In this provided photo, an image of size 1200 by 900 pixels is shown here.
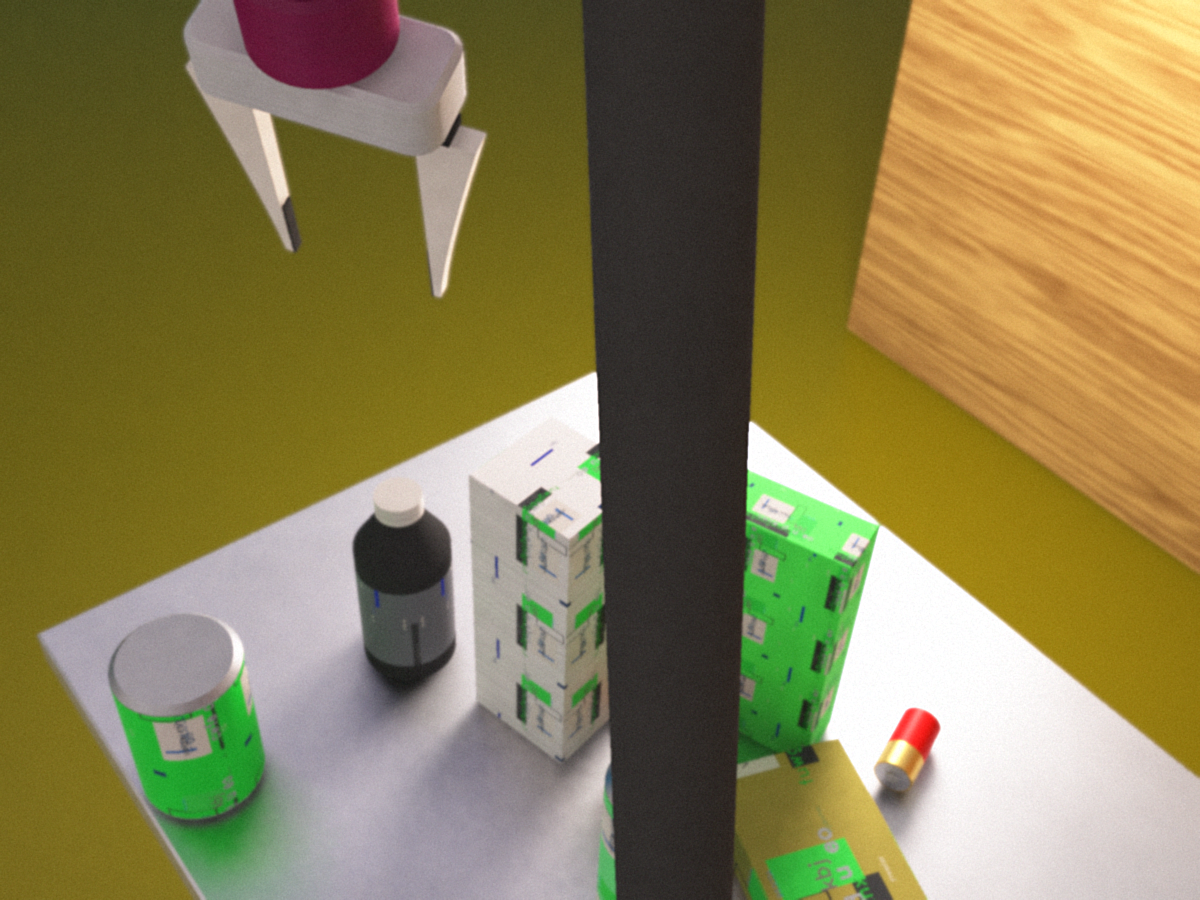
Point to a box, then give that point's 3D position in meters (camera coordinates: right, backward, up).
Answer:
[797, 610], at (0.113, -0.793, -0.092)

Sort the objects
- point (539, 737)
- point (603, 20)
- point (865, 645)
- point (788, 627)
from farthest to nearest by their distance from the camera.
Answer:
point (865, 645), point (539, 737), point (788, 627), point (603, 20)

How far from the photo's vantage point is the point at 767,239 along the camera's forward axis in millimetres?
2662

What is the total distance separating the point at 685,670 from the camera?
40.1cm

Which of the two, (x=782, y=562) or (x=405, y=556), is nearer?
(x=782, y=562)

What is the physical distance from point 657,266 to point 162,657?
54.6cm

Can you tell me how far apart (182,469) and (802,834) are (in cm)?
154.8

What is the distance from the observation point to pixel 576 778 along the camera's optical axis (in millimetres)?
861

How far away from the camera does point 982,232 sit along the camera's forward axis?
6.952 ft

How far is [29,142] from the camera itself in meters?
2.816

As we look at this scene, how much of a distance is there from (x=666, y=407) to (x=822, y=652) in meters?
0.483

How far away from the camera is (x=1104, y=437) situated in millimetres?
2090

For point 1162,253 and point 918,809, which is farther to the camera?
point 1162,253

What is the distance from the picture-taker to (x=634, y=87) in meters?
0.305

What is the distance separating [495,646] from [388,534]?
9.5cm

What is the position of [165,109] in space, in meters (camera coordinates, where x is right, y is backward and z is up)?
(-0.922, -2.934, 0.723)

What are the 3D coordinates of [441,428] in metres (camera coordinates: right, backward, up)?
(-0.255, -2.227, 0.035)

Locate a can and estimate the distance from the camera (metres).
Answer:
(188, 714), 0.760 metres

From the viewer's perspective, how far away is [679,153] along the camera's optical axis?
311 millimetres
